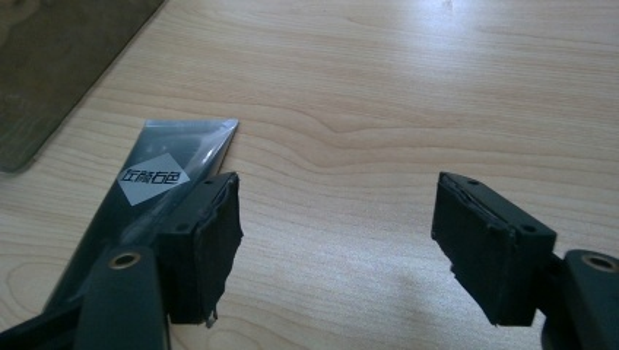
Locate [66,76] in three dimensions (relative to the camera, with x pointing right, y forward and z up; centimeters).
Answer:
(-16.9, 22.0, 6.9)

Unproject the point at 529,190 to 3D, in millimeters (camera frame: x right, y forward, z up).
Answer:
(106, 152, -8)

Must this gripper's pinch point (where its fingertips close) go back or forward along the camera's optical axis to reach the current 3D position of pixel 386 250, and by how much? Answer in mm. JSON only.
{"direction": "forward", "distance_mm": 34}

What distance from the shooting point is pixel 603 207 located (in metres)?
0.143

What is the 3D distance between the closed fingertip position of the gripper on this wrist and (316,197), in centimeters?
5.4

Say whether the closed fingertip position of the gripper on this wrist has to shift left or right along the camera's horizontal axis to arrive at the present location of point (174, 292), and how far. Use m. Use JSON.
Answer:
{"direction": "left", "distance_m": 0.038}

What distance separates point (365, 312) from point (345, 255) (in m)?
0.026

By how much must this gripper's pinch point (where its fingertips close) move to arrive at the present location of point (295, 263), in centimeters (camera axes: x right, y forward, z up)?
(-1.5, 3.7, -3.5)

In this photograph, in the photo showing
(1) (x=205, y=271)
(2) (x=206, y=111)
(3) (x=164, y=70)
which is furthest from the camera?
(3) (x=164, y=70)

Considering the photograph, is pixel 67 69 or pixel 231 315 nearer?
pixel 231 315

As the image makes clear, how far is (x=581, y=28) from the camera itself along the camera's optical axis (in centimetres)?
20.3

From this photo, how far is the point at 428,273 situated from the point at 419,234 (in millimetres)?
18

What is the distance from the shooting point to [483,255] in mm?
75

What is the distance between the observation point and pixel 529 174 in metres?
0.157

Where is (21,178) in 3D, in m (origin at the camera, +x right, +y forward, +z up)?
(-0.184, 0.201, -0.003)

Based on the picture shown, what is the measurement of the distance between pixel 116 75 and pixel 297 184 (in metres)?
0.181

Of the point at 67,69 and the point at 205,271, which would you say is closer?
the point at 205,271

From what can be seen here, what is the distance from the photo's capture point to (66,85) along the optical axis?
22.1 cm

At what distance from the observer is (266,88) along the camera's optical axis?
213 millimetres

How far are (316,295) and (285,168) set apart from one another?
70 millimetres

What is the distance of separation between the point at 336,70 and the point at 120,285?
0.615 ft

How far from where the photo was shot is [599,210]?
14.3cm

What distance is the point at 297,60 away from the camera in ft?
0.735

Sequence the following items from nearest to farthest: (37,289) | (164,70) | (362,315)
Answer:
(362,315) < (37,289) < (164,70)

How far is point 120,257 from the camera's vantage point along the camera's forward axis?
66 mm

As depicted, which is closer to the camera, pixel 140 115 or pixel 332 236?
pixel 332 236

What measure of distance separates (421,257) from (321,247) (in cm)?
4.5
